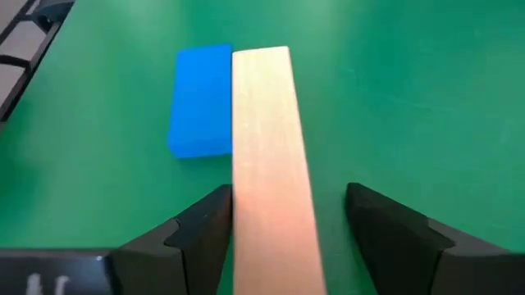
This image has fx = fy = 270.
If you scatter-plot the objects' pixel coordinates on matplotlib's default y-up axes without inverting them, which of the blue block at <199, 100> or the tan bar is plotted higher?
the tan bar
If a gradient fades the image to black at its top edge, which of the blue block at <199, 100> or the tan bar would be dimmed more?
the blue block
